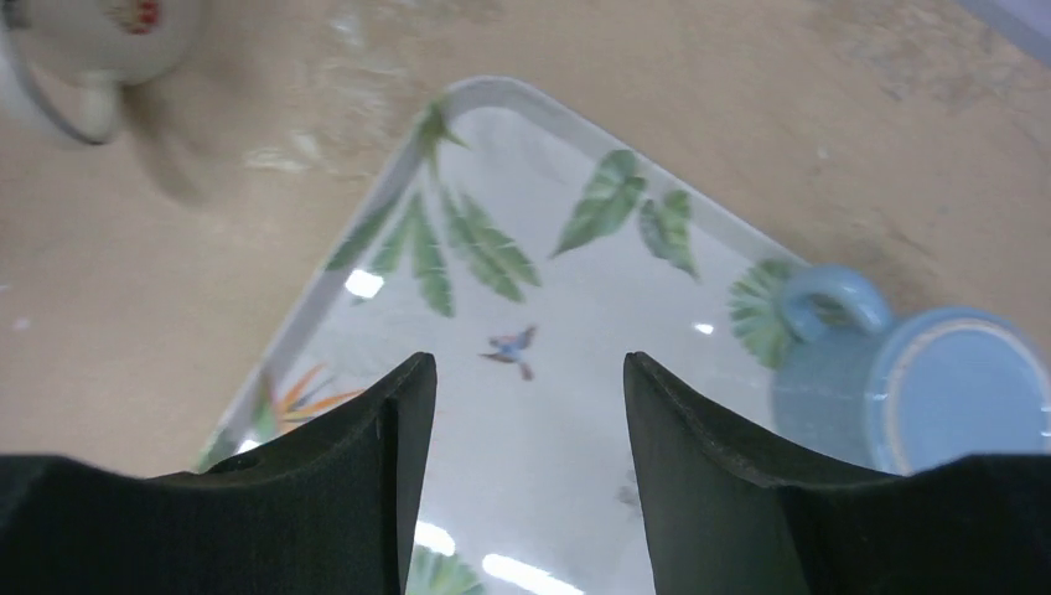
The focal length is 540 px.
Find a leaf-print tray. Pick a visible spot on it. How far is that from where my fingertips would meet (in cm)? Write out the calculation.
Where the fingertips would meet: at (529, 361), depth ≈ 15.0 cm
Leaf-print tray: at (534, 259), depth ≈ 30.6 cm
Forward = object depth − fingertip depth = 30.6 − 15.0 = 15.6 cm
Right of the fingertips ≈ 0.1 cm
Down from the fingertips ≈ -4.2 cm
Total distance = √(forward² + right² + down²) = √(15.6² + 0.1² + (-4.2)²) = 16.2 cm
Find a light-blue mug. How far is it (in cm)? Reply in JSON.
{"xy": [906, 393], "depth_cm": 23.6}
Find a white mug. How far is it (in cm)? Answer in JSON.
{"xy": [107, 44], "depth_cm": 25.1}
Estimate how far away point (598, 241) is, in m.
0.311
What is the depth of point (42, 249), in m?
0.280
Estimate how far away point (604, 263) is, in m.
0.311
